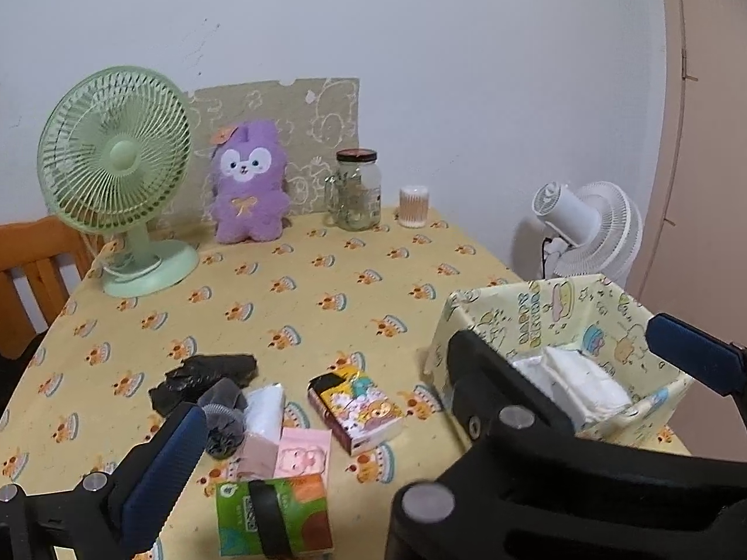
If the arms must not cross, with one working from the image's left and the other from its right, which object goes to the right arm, the purple plush or the white fan near (593, 228)?
(A) the white fan
(B) the purple plush
Answer:
A
If this were one lens of a stereo pair, which would show the larger disparity between left and right images: the purple plush or the white pack near (265, 410)?
(A) the purple plush
(B) the white pack
Answer:
B
Which way would a fan aimed from the purple plush at the white fan near (593, 228) push the air, right or left as seen by the camera?
(A) left
(B) right
Answer:
B
If you could just squeeze the purple plush through an opening, would the cartoon tissue pack near (355, 407) make it through that same opening?
(A) yes
(B) no
Answer:
A
If someone looks at a mirrored copy of this photo, which side, right or left, should they search for the black crumpled bag near (206, 375)?
(A) right
(B) left
Answer:
A
